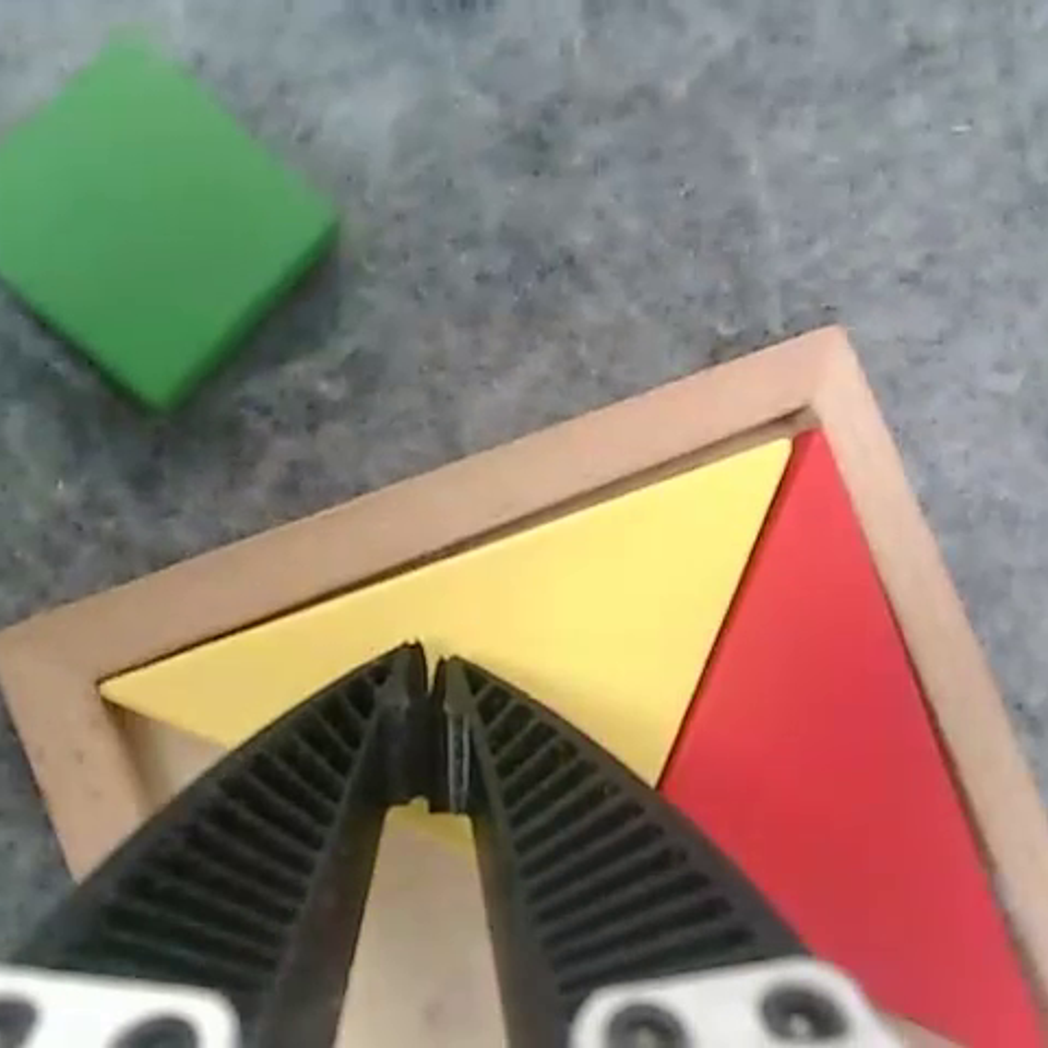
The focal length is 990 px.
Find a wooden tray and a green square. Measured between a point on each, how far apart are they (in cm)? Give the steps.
Wooden tray: at (442, 514), depth ~ 14.6 cm
Green square: at (136, 217), depth ~ 13.4 cm
Gap across the image ~ 5.7 cm
Depth gap = 14.6 - 13.4 = 1.2 cm
Straight-line distance = sqrt(gap across the image**2 + depth gap**2) = sqrt(5.7**2 + 1.2**2) = 5.8 cm
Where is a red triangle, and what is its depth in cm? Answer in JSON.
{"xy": [815, 721], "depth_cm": 15.4}
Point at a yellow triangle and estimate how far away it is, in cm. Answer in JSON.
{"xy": [540, 601], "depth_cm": 14.7}
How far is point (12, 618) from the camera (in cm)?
13.5
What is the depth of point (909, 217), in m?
0.17
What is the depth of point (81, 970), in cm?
8.0
